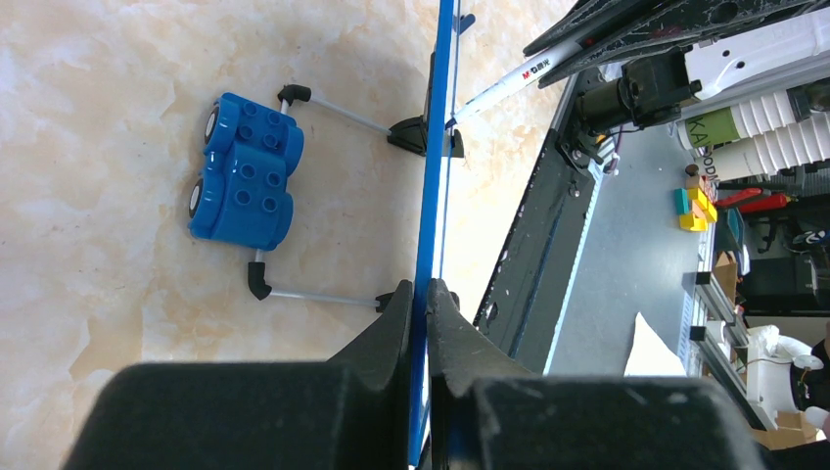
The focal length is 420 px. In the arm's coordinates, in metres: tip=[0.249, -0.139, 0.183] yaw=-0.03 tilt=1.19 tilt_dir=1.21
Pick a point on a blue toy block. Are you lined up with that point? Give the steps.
Blue toy block: pixel (240, 200)
Going straight down, the gripper lands at: (261, 304)
Gap right in the image ~ -0.029 m
Gap up in the image ~ 0.058 m
Image right, in the arm's axes = (cos(yaw), sin(yaw)) = (cos(-0.03), sin(-0.03)) = (1.000, -0.030)
Image up, in the arm's axes = (-sin(yaw), cos(yaw)) = (0.030, 1.000)
Move = gap right * image right + gap up * image up = -0.029 * (1.000, -0.030) + 0.058 * (0.030, 1.000) = (-0.027, 0.059) m
Target = tip + move = (0.249, -0.139) + (-0.027, 0.059) = (0.222, -0.080) m
Length of the move = sqrt((-0.027)**2 + 0.059**2) = 0.065 m
Lined up (within 0.02 m)? 0.065 >= 0.02, so no
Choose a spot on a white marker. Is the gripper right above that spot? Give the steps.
White marker: pixel (545, 59)
Going straight down, the gripper lands at: (261, 304)
Gap right in the image ~ 0.068 m
Gap up in the image ~ 0.114 m
Image right, in the arm's axes = (cos(yaw), sin(yaw)) = (cos(-0.03), sin(-0.03)) = (1.000, -0.030)
Image up, in the arm's axes = (-sin(yaw), cos(yaw)) = (0.030, 1.000)
Move = gap right * image right + gap up * image up = 0.068 * (1.000, -0.030) + 0.114 * (0.030, 1.000) = (0.071, 0.112) m
Target = tip + move = (0.249, -0.139) + (0.071, 0.112) = (0.320, -0.027) m
Length of the move = sqrt(0.071**2 + 0.112**2) = 0.133 m
Lined up (within 0.02 m)? 0.133 >= 0.02, so no
